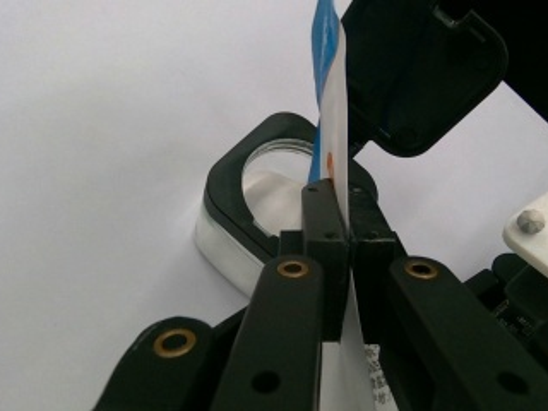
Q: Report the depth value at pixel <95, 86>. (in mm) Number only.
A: 267
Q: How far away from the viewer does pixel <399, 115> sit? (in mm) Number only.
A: 182
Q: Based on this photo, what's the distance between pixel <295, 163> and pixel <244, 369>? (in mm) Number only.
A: 157
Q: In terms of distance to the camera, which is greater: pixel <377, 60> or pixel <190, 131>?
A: pixel <190, 131>
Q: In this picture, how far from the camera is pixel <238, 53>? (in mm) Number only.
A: 316
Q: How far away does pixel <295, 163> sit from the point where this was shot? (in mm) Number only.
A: 201
